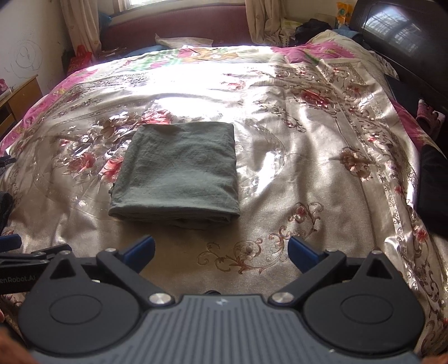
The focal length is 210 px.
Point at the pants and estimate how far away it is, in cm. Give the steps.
Pixel: (179, 171)
Edge pixels: (116, 179), (237, 173)
Apparent size = √((237 - 116)² + (179 - 173)²) = 121 px
Physical size ≈ 19.8 cm
Distance from the camera = focal length × physical size / apparent size = 210 × 19.8 / 121 = 34.4 cm
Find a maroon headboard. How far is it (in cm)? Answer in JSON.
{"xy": [179, 25], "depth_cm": 162.0}
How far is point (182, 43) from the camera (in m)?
1.553
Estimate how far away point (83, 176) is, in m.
0.368
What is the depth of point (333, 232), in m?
0.283
